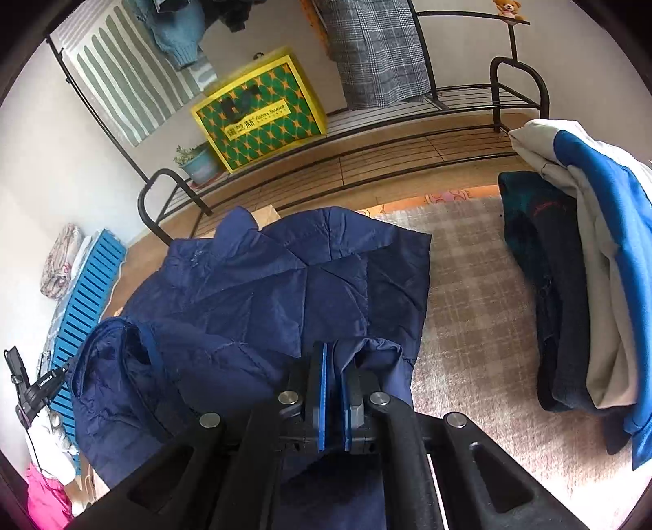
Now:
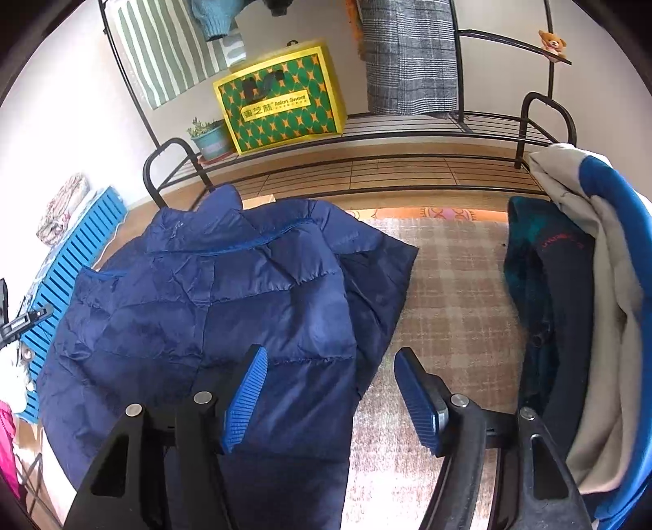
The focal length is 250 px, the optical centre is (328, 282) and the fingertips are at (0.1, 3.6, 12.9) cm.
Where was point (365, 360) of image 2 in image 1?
[410, 337]
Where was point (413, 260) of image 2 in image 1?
[428, 245]
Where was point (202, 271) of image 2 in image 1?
[240, 292]
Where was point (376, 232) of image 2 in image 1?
[390, 226]
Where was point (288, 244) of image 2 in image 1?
[317, 252]
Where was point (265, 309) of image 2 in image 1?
[310, 315]
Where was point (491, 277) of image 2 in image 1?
[495, 246]
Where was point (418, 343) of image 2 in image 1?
[447, 314]
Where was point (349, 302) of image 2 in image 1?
[384, 292]
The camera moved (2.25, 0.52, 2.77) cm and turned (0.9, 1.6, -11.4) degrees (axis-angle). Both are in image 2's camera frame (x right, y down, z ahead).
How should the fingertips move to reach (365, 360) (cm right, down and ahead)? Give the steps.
Match in image 1: (410, 337)
Lens distortion: too large to triangulate
Depth by eye ~ 14.5 cm
Right of the camera ~ 2.3 cm
Down from the camera ~ 4.7 cm
Offset = (right, down, depth) - fingertips = (2.3, 4.7, 14.5) - (0.1, 3.6, 12.9) = (2.2, 1.1, 1.6) cm
Between the fingers? maybe
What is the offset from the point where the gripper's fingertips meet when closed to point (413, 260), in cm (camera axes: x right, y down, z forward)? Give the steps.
Match in image 1: (428, 245)
Lens distortion: too large to triangulate
Depth by eye ~ 17.7 cm
Right of the camera ~ 6.3 cm
Down from the camera ~ -1.6 cm
Offset = (right, down, depth) - fingertips = (6.3, -1.6, 17.7) - (0.1, 3.6, 12.9) = (6.2, -5.2, 4.8) cm
Between the fingers? no
